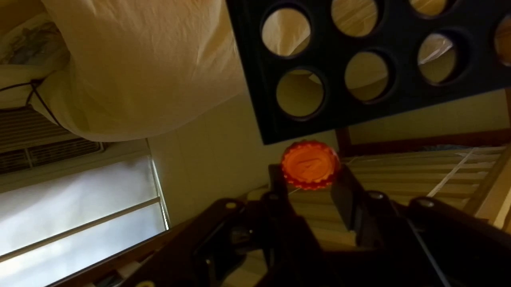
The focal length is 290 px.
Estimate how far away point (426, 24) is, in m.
0.136
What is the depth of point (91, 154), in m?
1.128
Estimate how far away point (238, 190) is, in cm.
156.1
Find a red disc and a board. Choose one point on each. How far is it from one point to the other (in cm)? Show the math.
Red disc: at (309, 165), depth ≈ 15.8 cm
Board: at (327, 52), depth ≈ 14.2 cm
Gap across the image ≈ 5.6 cm
Depth gap = 15.8 - 14.2 = 1.6 cm
Straight-line distance = √(gap across the image² + depth gap²) = √(5.6² + 1.6²) = 5.8 cm
